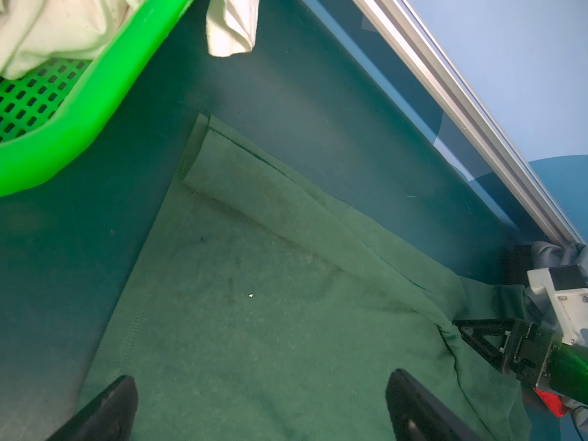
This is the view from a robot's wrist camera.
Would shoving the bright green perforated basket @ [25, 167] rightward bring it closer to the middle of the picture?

yes

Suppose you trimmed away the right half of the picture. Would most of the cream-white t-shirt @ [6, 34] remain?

yes

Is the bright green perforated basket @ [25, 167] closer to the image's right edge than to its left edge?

no

